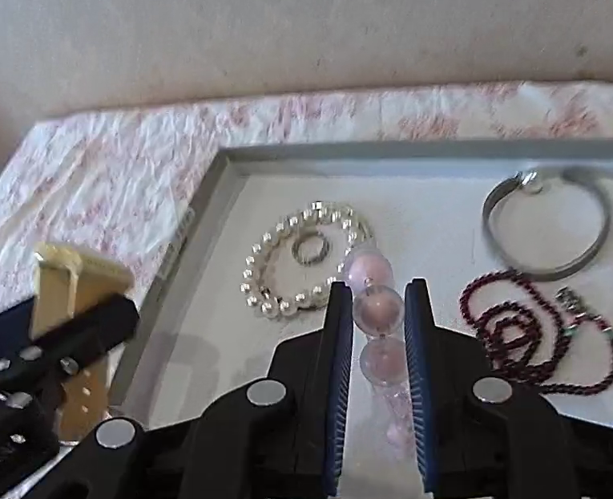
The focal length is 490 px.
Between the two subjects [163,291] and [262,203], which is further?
[262,203]

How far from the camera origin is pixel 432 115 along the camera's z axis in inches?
12.05

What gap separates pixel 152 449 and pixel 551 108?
0.288 metres

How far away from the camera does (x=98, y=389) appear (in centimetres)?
16.8

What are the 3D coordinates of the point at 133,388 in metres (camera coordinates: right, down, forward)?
(-0.103, 0.084, 0.271)

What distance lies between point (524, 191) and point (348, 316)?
18.2cm

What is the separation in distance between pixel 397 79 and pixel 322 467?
33.1 cm

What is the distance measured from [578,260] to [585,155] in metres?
0.059

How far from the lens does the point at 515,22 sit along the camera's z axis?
0.891 ft

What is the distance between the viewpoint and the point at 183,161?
15.26 inches

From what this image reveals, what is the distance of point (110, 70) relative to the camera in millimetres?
453

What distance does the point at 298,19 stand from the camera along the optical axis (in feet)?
1.083

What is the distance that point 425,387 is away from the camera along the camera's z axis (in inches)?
3.20

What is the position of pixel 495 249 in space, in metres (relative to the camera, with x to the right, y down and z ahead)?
(0.094, 0.001, 0.236)

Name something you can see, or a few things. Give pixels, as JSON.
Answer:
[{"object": "small ring", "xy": [312, 249]}, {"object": "silver bangle", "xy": [545, 225]}, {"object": "dark red bead strand", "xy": [541, 342]}, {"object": "pearl bracelet", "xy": [272, 286]}, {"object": "pink bead bracelet", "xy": [378, 314]}]

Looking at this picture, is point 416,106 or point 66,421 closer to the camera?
point 66,421

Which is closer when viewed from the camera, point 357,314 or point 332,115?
point 357,314

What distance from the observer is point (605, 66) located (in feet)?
0.892
